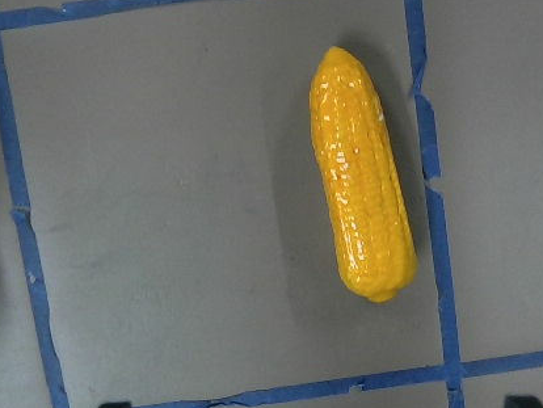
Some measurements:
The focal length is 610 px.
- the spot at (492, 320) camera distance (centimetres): 35.7
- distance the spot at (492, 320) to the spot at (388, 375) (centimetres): 6.9
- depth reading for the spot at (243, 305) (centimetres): 35.2
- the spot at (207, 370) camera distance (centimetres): 35.7
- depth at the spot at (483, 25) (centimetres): 33.3
